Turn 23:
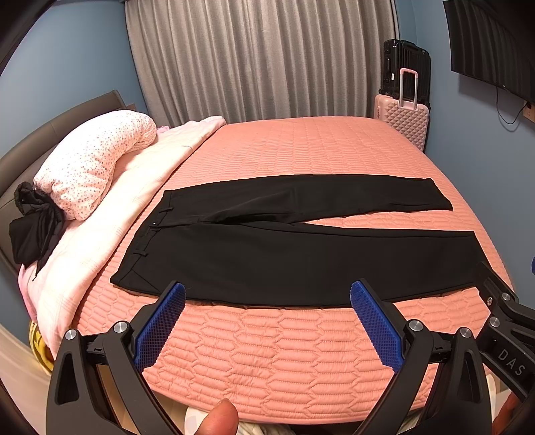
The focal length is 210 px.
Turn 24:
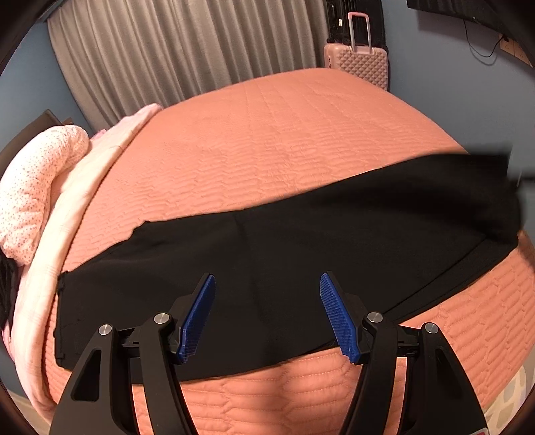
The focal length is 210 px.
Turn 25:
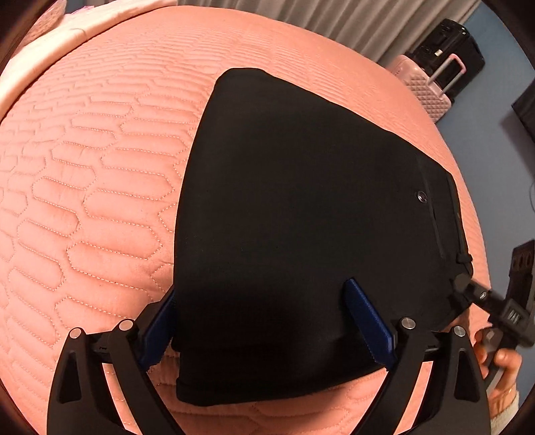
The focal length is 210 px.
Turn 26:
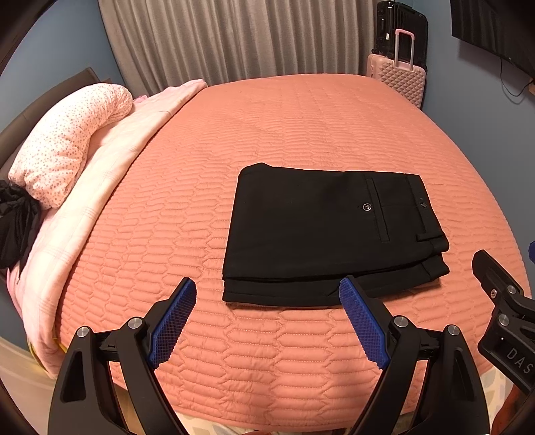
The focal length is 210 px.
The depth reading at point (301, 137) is 18.9 inches.
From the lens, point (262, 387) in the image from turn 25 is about 3.4 inches away.
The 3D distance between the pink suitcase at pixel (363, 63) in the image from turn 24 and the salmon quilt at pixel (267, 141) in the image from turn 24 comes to 43.4 inches.
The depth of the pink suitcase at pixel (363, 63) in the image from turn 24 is 34.9 inches.
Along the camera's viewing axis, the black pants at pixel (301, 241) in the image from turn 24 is 9.3 inches out.
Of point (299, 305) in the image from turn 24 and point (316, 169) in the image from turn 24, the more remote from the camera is point (316, 169) in the image from turn 24.
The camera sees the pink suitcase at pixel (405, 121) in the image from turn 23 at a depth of 42.3 inches.
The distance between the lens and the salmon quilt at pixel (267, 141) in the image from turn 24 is 16.8 inches.
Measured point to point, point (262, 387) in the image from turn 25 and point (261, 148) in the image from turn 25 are 5.8 inches apart.
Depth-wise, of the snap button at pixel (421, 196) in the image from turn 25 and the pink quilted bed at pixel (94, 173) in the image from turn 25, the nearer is the pink quilted bed.
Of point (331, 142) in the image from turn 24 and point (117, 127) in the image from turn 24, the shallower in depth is point (331, 142) in the image from turn 24.
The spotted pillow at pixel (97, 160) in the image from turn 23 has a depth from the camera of 23.1 inches.
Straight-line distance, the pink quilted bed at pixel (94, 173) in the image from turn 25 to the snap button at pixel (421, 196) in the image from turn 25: 11.9 inches.
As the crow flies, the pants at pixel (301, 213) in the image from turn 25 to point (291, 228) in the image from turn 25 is 0.5 inches.
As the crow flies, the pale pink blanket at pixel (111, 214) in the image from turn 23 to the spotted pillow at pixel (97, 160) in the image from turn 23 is 11.1 inches.
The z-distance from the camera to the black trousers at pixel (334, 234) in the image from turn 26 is 10.6 inches.
